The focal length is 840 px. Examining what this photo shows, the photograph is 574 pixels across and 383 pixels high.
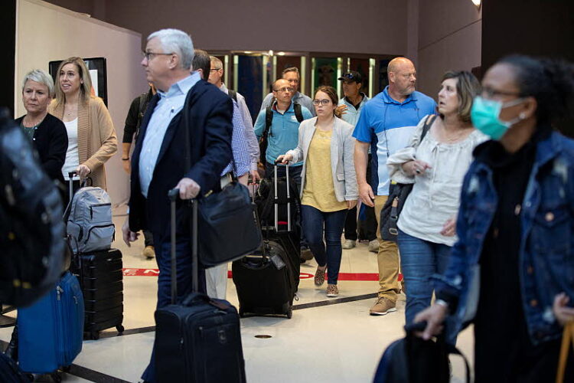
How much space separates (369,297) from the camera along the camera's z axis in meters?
6.63

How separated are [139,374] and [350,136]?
2.89 metres

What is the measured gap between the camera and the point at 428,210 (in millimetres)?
3867

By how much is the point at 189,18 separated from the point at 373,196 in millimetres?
10782

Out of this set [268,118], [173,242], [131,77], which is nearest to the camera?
[173,242]

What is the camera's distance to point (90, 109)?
5.79 m

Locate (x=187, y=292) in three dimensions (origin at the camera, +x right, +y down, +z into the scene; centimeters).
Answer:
(-45, 46, 382)

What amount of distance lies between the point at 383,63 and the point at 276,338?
11725mm

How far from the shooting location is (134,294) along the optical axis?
654 cm

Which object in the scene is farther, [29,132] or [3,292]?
[29,132]

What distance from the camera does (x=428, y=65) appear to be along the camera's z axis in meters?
14.5

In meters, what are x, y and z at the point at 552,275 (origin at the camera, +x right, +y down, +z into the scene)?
(0.72, 0.23, 2.25)

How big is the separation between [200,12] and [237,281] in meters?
11.1

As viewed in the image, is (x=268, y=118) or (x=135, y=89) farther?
(x=135, y=89)

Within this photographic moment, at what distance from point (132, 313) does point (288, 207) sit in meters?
1.43

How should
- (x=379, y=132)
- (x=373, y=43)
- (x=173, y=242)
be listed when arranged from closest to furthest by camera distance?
(x=173, y=242), (x=379, y=132), (x=373, y=43)

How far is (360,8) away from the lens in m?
16.0

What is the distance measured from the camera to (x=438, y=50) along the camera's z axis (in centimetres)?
1362

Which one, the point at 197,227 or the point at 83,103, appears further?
the point at 83,103

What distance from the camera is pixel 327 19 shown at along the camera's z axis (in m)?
16.0

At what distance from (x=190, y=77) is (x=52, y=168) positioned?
4.59 feet

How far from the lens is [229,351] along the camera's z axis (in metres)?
3.48

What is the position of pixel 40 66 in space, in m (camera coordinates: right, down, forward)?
(-2.78, -1.41, 9.41)
